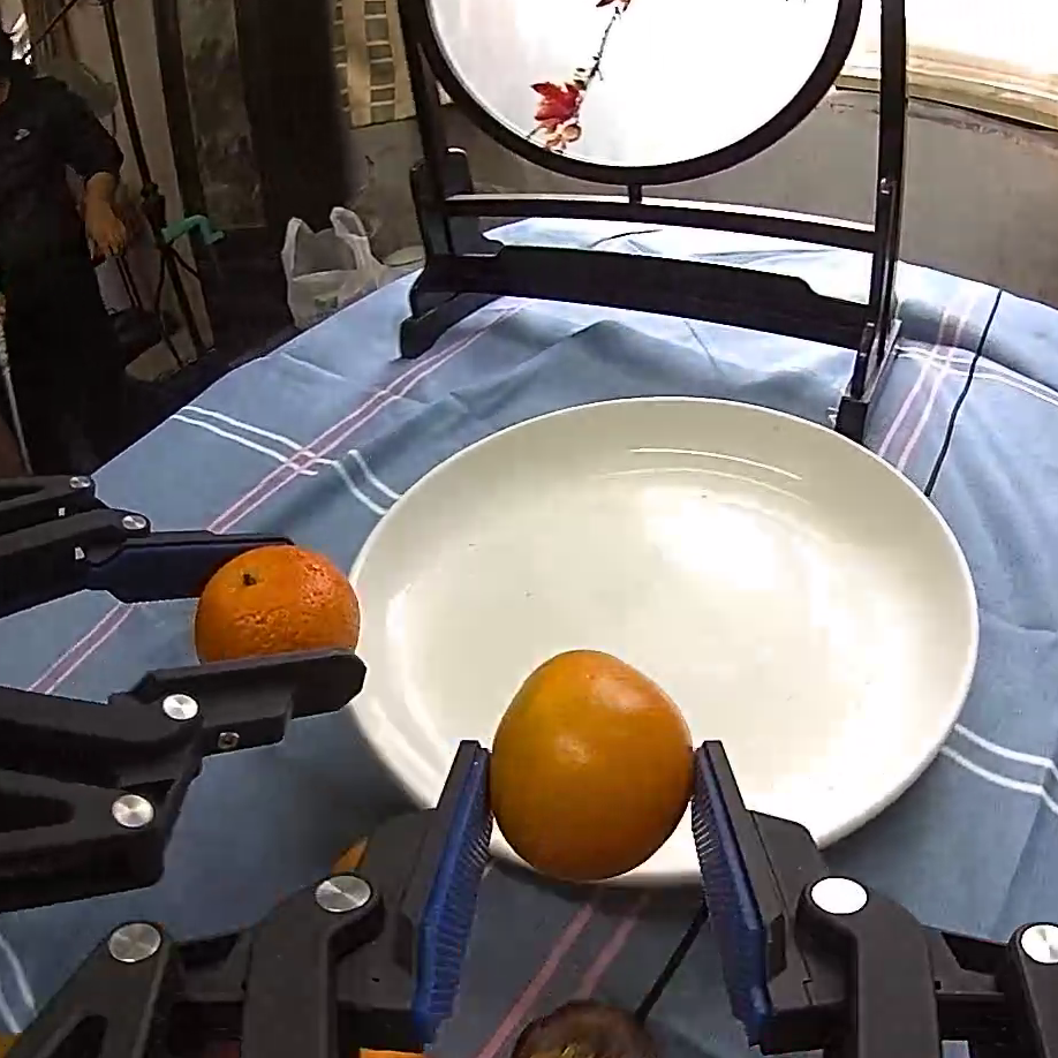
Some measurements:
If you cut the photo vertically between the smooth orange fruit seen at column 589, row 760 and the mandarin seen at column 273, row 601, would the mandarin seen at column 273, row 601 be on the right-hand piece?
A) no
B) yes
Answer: A)
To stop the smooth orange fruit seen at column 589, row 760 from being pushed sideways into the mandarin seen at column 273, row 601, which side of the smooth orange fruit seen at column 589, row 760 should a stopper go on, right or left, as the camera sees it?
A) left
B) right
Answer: A)
